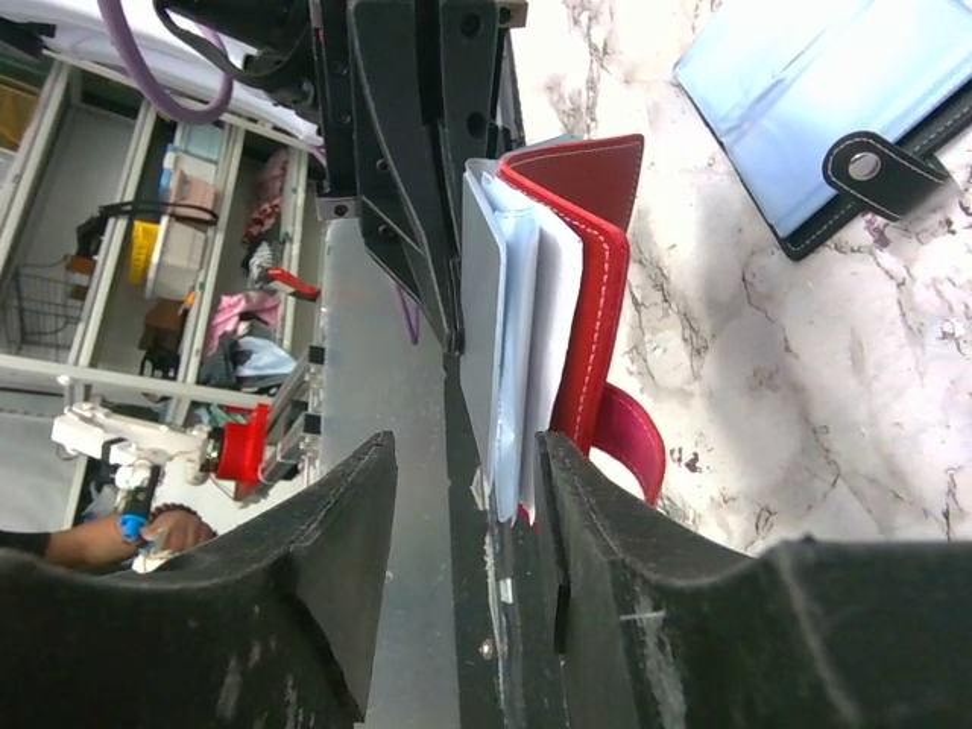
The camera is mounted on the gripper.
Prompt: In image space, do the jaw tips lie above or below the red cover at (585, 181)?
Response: In the picture, the jaw tips are below the red cover at (585, 181).

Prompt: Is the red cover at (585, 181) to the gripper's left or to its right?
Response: Right, I think.

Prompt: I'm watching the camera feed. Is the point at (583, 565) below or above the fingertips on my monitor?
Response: The point at (583, 565) appears below the fingertips in the picture.

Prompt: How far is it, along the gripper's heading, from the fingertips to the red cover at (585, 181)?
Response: 104 millimetres along the approach axis.

